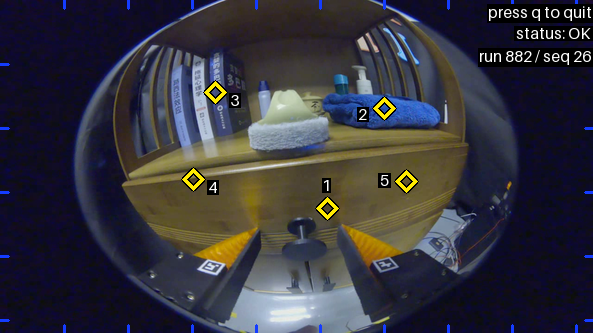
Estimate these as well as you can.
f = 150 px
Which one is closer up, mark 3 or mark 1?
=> mark 1
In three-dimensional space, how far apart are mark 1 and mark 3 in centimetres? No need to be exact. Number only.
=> 34
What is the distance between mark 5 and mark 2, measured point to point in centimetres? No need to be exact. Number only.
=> 10
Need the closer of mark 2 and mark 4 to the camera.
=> mark 4
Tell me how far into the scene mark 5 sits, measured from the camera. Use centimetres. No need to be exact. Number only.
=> 13
